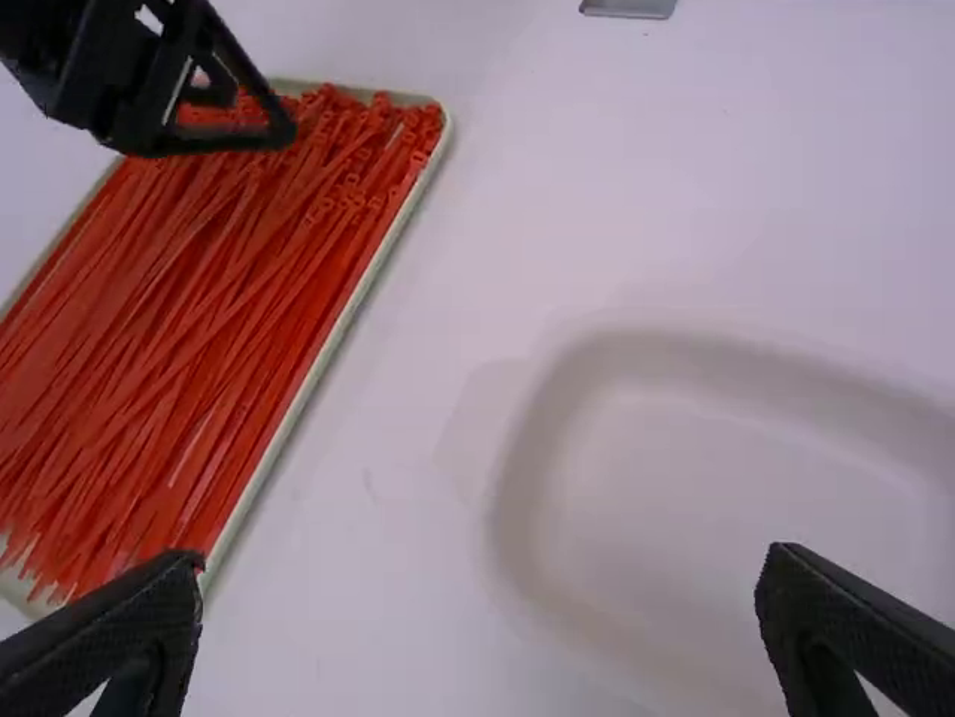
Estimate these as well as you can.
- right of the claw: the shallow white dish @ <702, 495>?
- Yes.
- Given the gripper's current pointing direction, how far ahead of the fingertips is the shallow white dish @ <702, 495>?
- 13.3cm.
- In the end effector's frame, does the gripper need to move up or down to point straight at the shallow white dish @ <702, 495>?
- Down.
